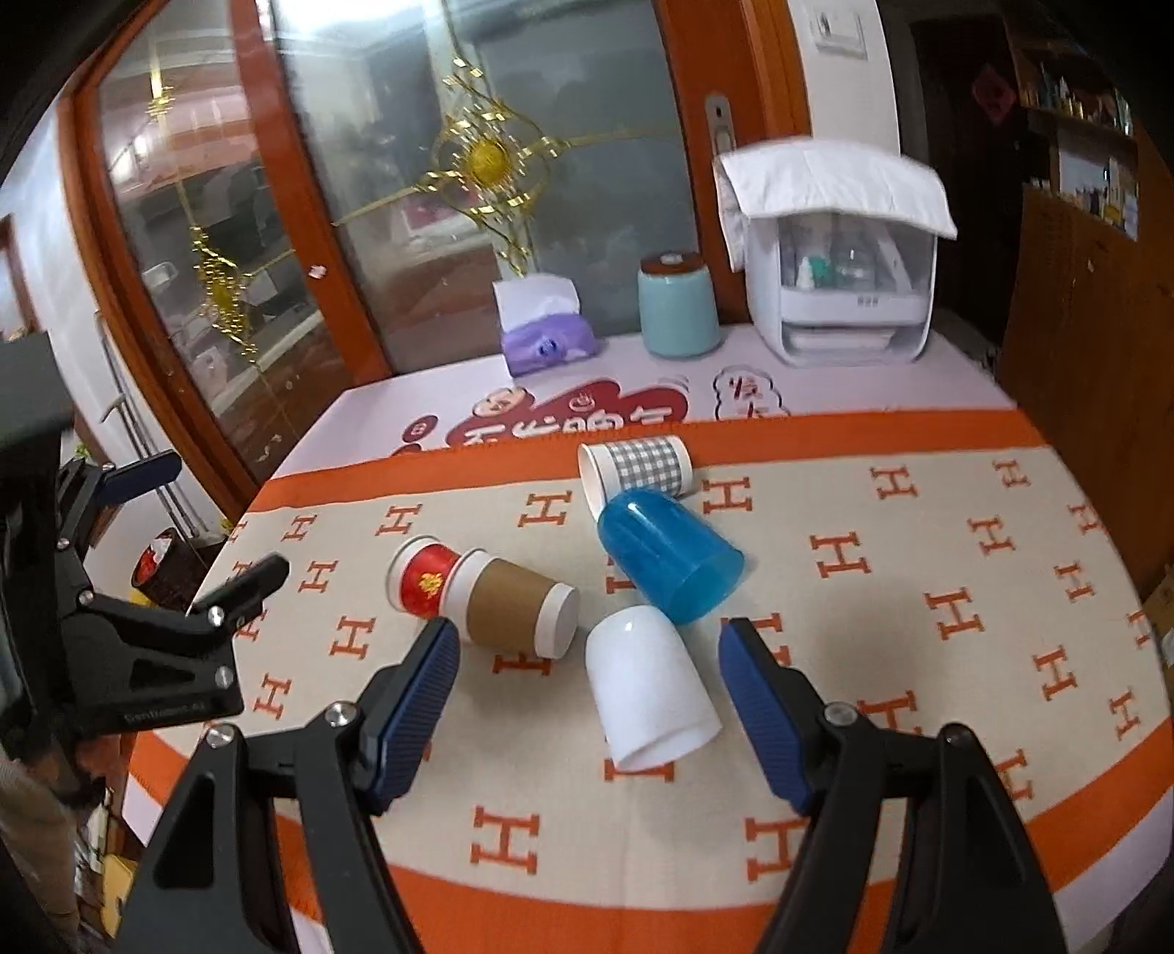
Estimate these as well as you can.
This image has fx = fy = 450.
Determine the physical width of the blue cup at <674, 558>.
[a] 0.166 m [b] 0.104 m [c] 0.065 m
c

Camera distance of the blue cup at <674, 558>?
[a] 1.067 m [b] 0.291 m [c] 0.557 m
b

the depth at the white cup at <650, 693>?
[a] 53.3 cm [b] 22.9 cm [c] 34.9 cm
b

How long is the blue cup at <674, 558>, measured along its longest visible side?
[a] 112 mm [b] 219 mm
a

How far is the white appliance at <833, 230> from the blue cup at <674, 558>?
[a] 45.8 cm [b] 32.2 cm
a

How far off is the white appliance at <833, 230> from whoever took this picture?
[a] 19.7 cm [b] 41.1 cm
b

